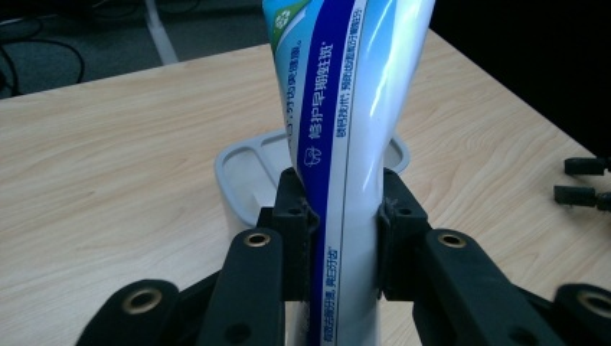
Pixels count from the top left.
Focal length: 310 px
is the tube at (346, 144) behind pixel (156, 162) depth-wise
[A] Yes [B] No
[B] No

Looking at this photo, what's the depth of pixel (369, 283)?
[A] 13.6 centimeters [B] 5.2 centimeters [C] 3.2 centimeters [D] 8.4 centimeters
[D] 8.4 centimeters

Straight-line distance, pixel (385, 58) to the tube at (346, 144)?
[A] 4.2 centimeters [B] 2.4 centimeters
[B] 2.4 centimeters

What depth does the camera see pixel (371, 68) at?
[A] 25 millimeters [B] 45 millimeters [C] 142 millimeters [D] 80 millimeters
[D] 80 millimeters

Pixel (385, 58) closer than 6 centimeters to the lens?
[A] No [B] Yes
[A] No

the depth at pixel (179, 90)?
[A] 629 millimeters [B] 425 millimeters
[B] 425 millimeters

